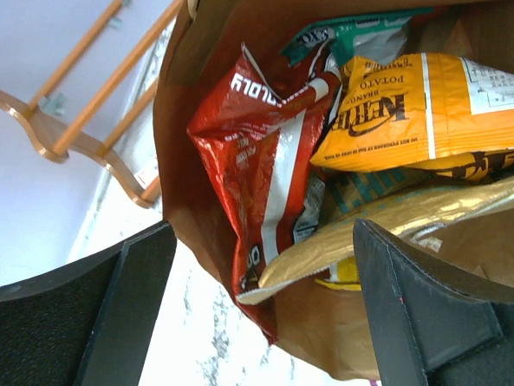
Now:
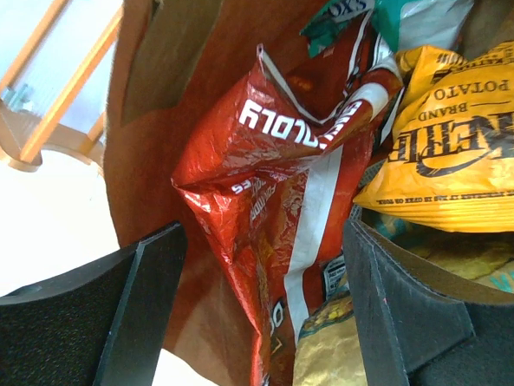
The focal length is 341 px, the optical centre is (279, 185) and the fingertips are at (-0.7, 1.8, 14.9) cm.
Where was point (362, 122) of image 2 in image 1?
[309, 101]
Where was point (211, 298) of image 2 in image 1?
[210, 217]
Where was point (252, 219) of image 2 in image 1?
[238, 161]
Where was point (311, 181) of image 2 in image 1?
[280, 148]
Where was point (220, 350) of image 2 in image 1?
[214, 256]
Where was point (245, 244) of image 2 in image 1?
[233, 178]
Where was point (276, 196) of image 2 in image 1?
[256, 157]
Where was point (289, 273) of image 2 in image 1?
[264, 223]
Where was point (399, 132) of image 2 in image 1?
[341, 113]
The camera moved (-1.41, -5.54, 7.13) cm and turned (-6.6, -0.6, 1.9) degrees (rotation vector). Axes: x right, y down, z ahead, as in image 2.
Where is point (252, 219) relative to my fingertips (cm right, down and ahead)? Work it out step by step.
Match in image 1: (238, 161)
Lens distortion: small
Corrected for the turn = (238, 161) rotated by (6.6, 0.6, -1.9) degrees = (240, 122)
Shift in y = 122 - 219 = -97 px
Pixels from centre = 122 - 185 = -63 px
Depth = (focal length * move down - pixels from centre * move ahead) / shift = (341 * (-5.54) - (-63) * 7.13) / (-97) = (-1889.14 - (-449.19)) / (-97) = -1439.95 / (-97) = 14.8 cm
Right of the camera = (x - centre x) * depth / focal length = (252 - 279) * 14.8 / 341 = -1.2 cm
Down from the camera = (y - centre y) * depth / focal length = (219 - 185) * 14.8 / 341 = 1.5 cm
From the fingertips = (right, down, depth) - fingertips = (-1.2, 1.5, 14.8) - (-0.7, 1.8, 14.9) = (-0.5, -0.3, -0.1) cm
Would closing now pinch that exact spot? yes
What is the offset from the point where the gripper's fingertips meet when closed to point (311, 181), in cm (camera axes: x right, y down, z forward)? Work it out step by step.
Match in image 1: (280, 148)
Lens distortion: small
Corrected for the turn = (280, 148) rotated by (6.6, 0.6, -1.9) degrees = (282, 108)
Shift in y = 108 - 181 = -73 px
Pixels from centre = 108 - 185 = -77 px
Depth = (focal length * move down - pixels from centre * move ahead) / shift = (341 * (-5.54) - (-77) * 7.13) / (-73) = (-1889.14 - (-549.01)) / (-73) = -1340.13 / (-73) = 18.4 cm
Right of the camera = (x - centre x) * depth / focal length = (311 - 279) * 18.4 / 341 = 1.7 cm
Down from the camera = (y - centre y) * depth / focal length = (181 - 185) * 18.4 / 341 = -0.2 cm
From the fingertips = (right, down, depth) - fingertips = (1.7, -0.2, 18.4) - (-0.7, 1.8, 14.9) = (2.4, -2.0, 3.5) cm
Would closing now pinch that exact spot? no
